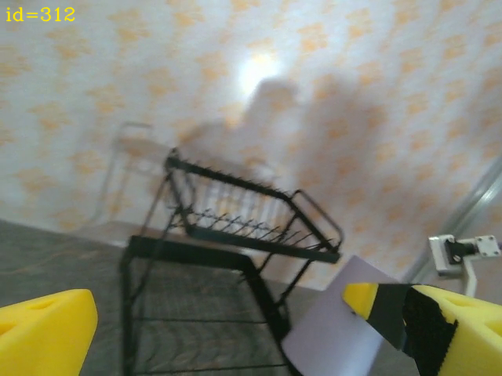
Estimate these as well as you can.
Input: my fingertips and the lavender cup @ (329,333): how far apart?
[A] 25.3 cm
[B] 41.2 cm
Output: A
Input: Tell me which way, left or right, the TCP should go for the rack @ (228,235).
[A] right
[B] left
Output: B
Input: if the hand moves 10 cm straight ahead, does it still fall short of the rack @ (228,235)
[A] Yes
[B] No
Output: A
